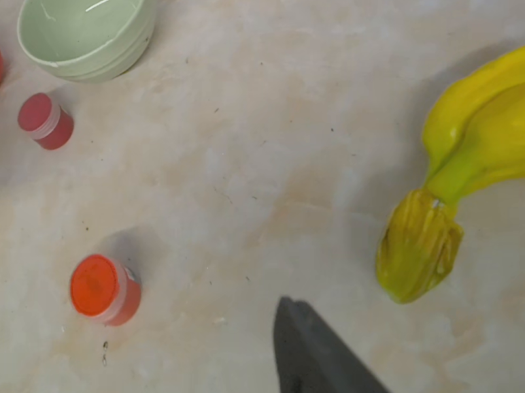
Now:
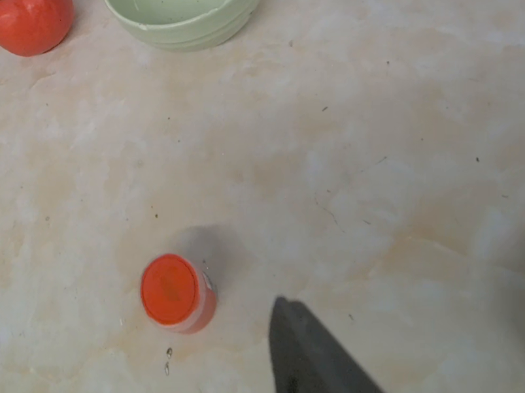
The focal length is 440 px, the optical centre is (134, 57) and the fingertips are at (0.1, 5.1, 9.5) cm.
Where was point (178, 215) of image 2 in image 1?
[105, 224]
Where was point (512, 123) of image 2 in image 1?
[355, 95]
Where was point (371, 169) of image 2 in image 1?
[254, 153]
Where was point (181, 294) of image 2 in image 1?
[103, 286]
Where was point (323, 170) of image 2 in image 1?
[219, 161]
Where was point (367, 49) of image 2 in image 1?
[245, 55]
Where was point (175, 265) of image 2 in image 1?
[97, 263]
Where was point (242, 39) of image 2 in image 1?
[147, 63]
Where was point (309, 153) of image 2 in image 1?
[207, 149]
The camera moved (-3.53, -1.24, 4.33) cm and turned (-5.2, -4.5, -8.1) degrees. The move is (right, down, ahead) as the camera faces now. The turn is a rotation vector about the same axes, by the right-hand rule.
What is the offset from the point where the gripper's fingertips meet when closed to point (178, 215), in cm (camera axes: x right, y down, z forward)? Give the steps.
Same point in image 1: (105, 224)
Lens distortion: small
Corrected for the turn = (105, 224) rotated by (5.2, 4.5, 8.1) degrees = (120, 176)
Parallax in x = 120 - 178 = -58 px
Pixels from centre = 120 - 134 = -14 px
Depth = (focal length * move right - pixels from centre * move ahead) / parallax = (440 * (-3.53) - (-14) * 4.33) / (-58) = (-1553.2 - (-60.62)) / (-58) = -1492.58 / (-58) = 25.7 cm
Right of the camera: about 2.6 cm
Down from the camera: about 8.6 cm
Offset = (right, down, depth) - fingertips = (2.6, 8.6, 25.7) - (0.1, 5.1, 9.5) = (2.5, 3.5, 16.2) cm
Between the fingers? no
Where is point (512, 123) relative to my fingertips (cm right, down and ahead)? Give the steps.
Same point in image 1: (355, 95)
Lens distortion: small
Corrected for the turn = (355, 95) rotated by (5.2, 4.5, 8.1) degrees = (393, 90)
Parallax in x = 393 - 512 = -119 px
Pixels from centre = 393 - 134 = 259 px
Depth = (focal length * move right - pixels from centre * move ahead) / parallax = (440 * (-3.53) - 259 * 4.33) / (-119) = (-1553.2 - 1121.47) / (-119) = -2674.67 / (-119) = 22.5 cm
Right of the camera: about 19.5 cm
Down from the camera: about 3.1 cm
Offset = (right, down, depth) - fingertips = (19.5, 3.1, 22.5) - (0.1, 5.1, 9.5) = (19.4, -2.0, 13.0) cm
Between the fingers? no
